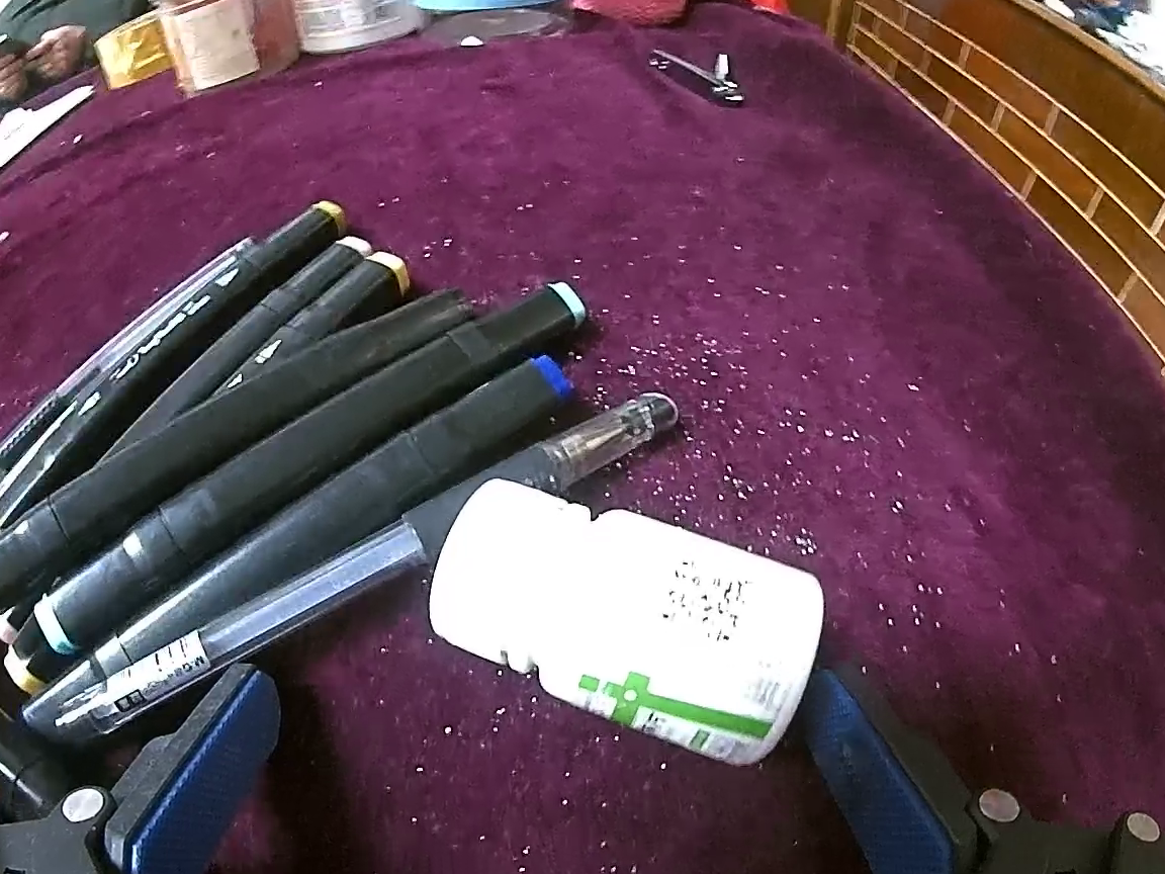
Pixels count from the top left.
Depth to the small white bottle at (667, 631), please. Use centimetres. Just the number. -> 8.5
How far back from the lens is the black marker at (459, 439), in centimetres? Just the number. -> 12.7
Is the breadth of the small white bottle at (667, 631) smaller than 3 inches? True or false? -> True
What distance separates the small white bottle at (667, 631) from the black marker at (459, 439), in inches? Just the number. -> 2.5
